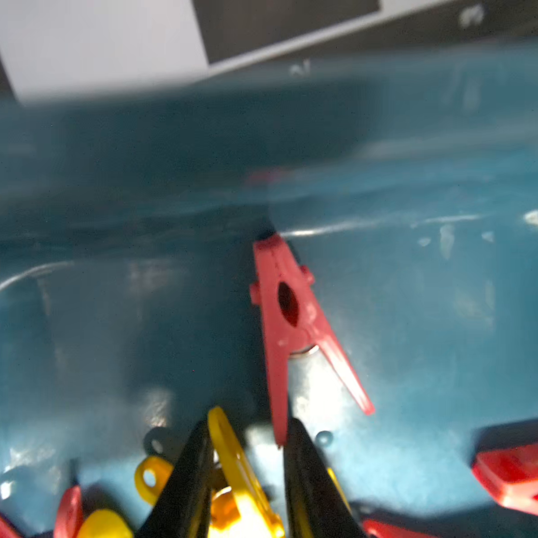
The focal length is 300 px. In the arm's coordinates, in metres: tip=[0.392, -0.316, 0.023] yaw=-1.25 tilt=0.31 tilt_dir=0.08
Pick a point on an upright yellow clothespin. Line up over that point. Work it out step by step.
Upright yellow clothespin: at (231, 457)
Spot straight below the gripper: (244, 432)
Gap right in the image ≈ -0.005 m
Gap up in the image ≈ 0.000 m
Image right, in the arm's axes = (cos(yaw), sin(yaw)) = (cos(-1.25), sin(-1.25)) = (0.315, -0.949)
Image up, in the arm's axes = (-sin(yaw), cos(yaw)) = (0.949, 0.315)
Move = gap right × image right + gap up × image up = -0.005 × (0.315, -0.949) + 0.000 × (0.949, 0.315) = (-0.002, 0.005) m
Target = tip + move = (0.392, -0.316) + (-0.002, 0.005) = (0.390, -0.311) m
Distance to move = √((-0.002)² + 0.005²) = 0.005 m
Already lined up (within 0.02 m)? 0.005 < 0.02, so yes
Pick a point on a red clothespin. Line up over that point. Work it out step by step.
Red clothespin: at (288, 317)
Spot straight below the gripper: (244, 432)
Gap right in the image ≈ 0.010 m
Gap up in the image ≈ 0.039 m
Image right, in the arm's axes = (cos(yaw), sin(yaw)) = (cos(-1.25), sin(-1.25)) = (0.315, -0.949)
Image up, in the arm's axes = (-sin(yaw), cos(yaw)) = (0.949, 0.315)
Move = gap right × image right + gap up × image up = 0.010 × (0.315, -0.949) + 0.039 × (0.949, 0.315) = (0.040, 0.003) m
Target = tip + move = (0.392, -0.316) + (0.040, 0.003) = (0.432, -0.313) m
Distance to move = √(0.040² + 0.003²) = 0.040 m
Already lined up (within 0.02 m)? 0.040 ≥ 0.02, so no
